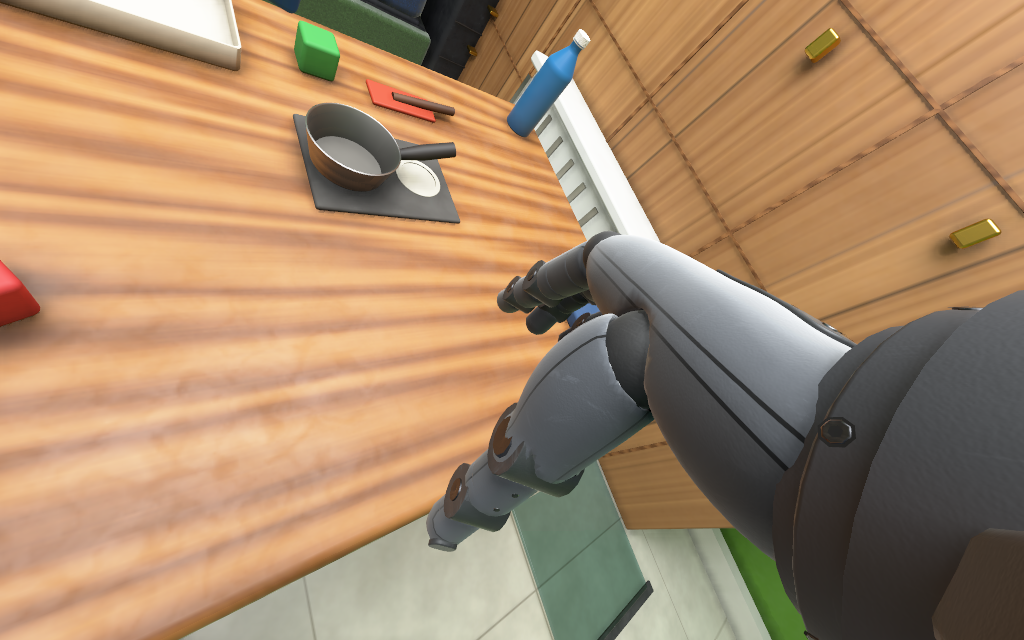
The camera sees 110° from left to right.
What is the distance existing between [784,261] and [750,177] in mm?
262

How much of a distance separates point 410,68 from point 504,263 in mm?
453

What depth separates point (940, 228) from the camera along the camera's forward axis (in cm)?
79.1

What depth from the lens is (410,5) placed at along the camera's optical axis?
168.8 cm

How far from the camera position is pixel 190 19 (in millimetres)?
469

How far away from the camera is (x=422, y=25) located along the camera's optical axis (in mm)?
1819

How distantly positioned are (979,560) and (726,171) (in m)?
1.306

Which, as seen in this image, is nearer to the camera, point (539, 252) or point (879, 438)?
point (879, 438)

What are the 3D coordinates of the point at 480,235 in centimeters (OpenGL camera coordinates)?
(-5.5, 14.7, -62.5)

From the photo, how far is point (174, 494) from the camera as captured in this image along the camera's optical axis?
28.2 cm

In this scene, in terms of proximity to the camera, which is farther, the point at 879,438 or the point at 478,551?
the point at 478,551

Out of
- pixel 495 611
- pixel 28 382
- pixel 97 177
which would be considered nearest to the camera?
pixel 28 382

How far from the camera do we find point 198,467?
0.297 metres

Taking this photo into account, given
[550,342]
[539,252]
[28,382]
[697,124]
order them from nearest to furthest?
[28,382], [550,342], [539,252], [697,124]

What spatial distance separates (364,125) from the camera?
51.6 cm

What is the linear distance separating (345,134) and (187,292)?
0.306 m

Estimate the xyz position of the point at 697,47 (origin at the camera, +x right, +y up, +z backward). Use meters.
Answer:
(0.570, 0.838, -1.107)

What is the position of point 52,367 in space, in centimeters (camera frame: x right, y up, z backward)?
(-34.9, -3.6, -27.4)

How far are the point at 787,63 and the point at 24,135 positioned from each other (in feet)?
4.680

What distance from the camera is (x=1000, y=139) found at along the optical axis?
0.723 m

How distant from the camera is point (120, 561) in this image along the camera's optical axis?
25.4 cm

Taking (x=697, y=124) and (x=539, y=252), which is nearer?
(x=539, y=252)

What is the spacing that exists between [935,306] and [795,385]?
1178mm
